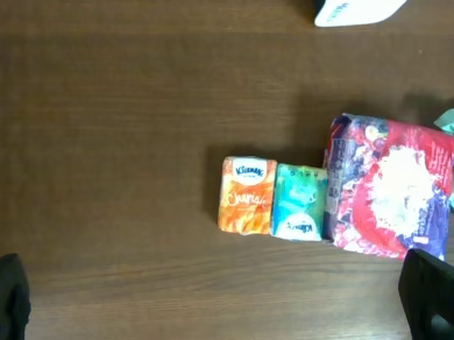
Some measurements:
Q: At what distance from the camera does the orange box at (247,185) appear, in centimetres? No need to be exact. Number only.
A: 38
Q: In which lateral direction, left or right, does the orange box sit relative to the gripper?
A: right
